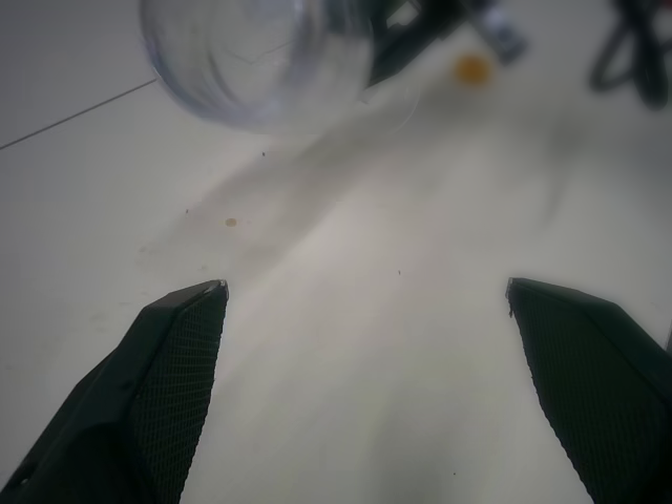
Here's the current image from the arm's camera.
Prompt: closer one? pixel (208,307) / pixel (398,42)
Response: The closer one is pixel (208,307).

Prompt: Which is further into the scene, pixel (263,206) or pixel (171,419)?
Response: I think pixel (263,206).

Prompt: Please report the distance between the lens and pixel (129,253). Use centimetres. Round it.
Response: 23 cm from the camera.

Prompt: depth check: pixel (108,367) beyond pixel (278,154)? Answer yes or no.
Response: No.

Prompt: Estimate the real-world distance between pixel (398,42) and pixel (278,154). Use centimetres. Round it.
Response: Around 11 cm.

